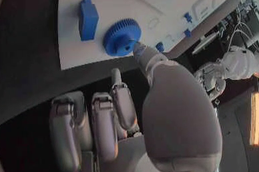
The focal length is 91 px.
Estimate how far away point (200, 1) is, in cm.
14.5
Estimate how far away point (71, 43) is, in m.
0.089
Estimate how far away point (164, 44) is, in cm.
29.0
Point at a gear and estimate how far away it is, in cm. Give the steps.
Position in the image: (121, 37)
Opposite edges: (111, 55), (132, 19)
Size in the image = sqrt((132 - 111)^2 + (55 - 19)^2) = 42 px
True size ≈ 5.5 cm
Depth = focal length * true size / size in the image = 91 * 5.5 / 42 = 11.9 cm
